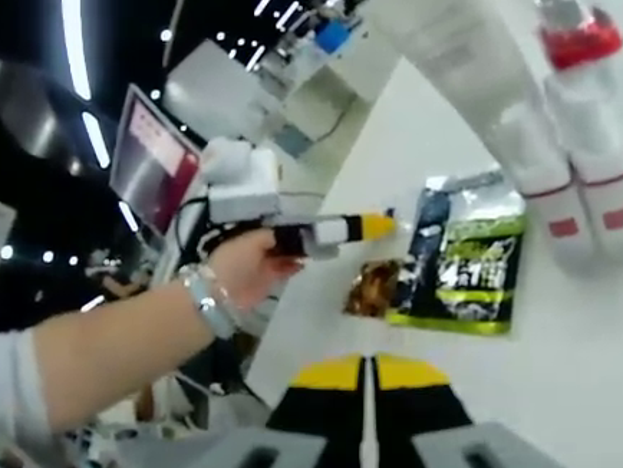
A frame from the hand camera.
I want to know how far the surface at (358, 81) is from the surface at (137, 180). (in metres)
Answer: 2.597 m.
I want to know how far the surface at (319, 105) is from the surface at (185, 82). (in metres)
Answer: 2.081 m.
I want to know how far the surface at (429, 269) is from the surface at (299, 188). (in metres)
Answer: 2.061 m.
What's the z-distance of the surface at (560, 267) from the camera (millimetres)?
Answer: 143 mm.
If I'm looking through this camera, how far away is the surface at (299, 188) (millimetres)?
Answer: 2258 mm.
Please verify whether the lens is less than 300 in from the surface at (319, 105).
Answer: Yes.
